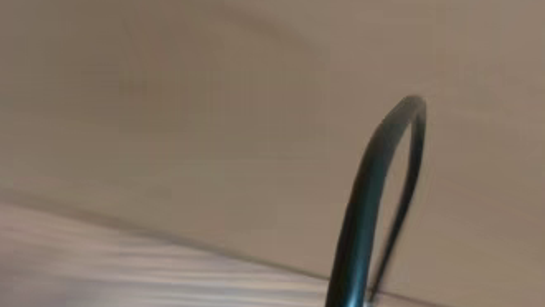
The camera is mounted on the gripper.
[request] Depth estimate for point (324, 70), please.
(a) 17.0cm
(b) 65.1cm
(c) 33.2cm
[reply] (c)
[request] Depth estimate for point (537, 43), please.
(a) 18.8cm
(b) 47.7cm
(c) 30.0cm
(d) 11.8cm
[reply] (c)
[request] Depth estimate for point (222, 124), please.
(a) 37.6cm
(b) 81.3cm
[reply] (a)
[request] Depth estimate for point (446, 4), please.
(a) 49.4cm
(b) 84.4cm
(c) 144.0cm
(d) 28.9cm
[reply] (d)
[request] Depth estimate for point (488, 212), please.
(a) 84.6cm
(b) 41.7cm
(c) 20.6cm
[reply] (b)
